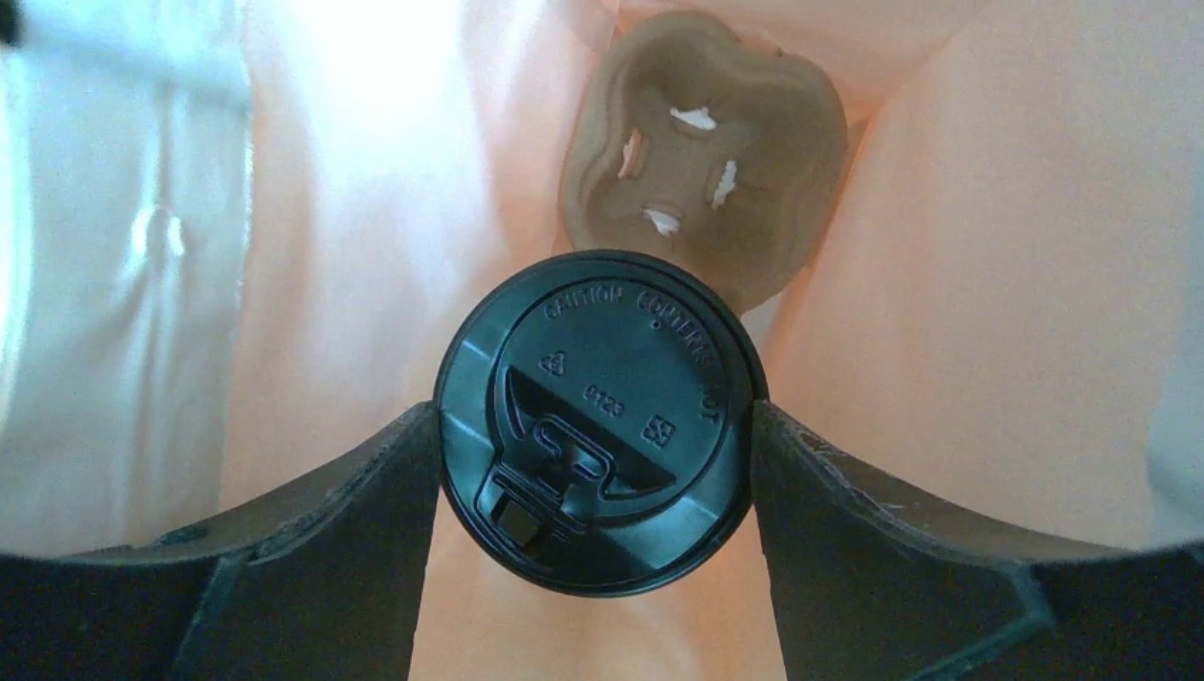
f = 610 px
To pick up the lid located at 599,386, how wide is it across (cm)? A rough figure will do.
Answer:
Around 7 centimetres.
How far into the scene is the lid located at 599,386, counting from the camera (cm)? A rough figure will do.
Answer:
Around 14 centimetres.
